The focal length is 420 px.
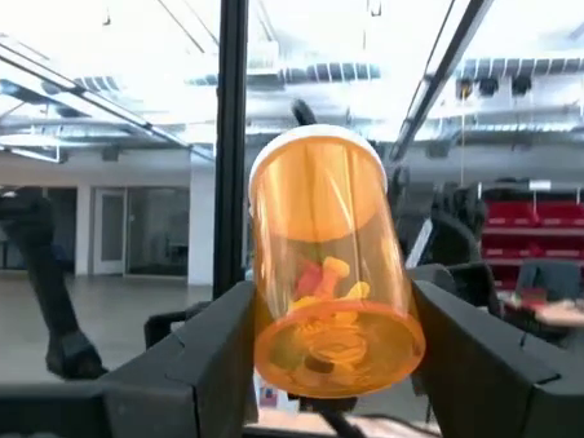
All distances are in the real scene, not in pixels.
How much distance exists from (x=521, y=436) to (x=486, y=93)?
485.6cm

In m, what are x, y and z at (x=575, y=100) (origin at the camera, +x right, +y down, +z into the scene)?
(2.786, -1.167, 4.103)

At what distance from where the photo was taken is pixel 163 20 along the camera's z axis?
341.4 cm

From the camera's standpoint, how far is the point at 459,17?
2196 mm

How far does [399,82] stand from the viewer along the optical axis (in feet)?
13.365

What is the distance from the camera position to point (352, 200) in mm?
105

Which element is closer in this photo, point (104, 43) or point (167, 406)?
point (167, 406)

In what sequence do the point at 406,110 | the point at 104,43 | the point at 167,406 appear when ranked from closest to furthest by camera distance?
the point at 167,406, the point at 104,43, the point at 406,110

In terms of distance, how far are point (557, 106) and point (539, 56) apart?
0.810 metres

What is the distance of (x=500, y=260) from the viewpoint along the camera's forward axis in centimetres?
404.4

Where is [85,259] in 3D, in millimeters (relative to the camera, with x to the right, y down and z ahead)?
(-2663, 519, 5357)

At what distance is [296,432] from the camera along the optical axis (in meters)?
0.674

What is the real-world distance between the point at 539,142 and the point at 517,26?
4.920 ft

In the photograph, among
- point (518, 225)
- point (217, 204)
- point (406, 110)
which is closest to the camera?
point (217, 204)

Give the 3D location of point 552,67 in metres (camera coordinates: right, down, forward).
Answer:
(2.311, -1.341, 3.711)

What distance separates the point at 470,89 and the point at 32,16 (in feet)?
13.283

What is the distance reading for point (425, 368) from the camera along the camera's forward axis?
0.093 meters

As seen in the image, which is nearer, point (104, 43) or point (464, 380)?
point (464, 380)

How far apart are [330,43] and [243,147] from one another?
350.2cm

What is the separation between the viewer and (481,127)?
4.478m

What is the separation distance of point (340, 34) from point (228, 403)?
12.991 ft

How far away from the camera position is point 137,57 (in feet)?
12.655

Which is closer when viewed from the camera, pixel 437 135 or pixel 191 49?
pixel 191 49
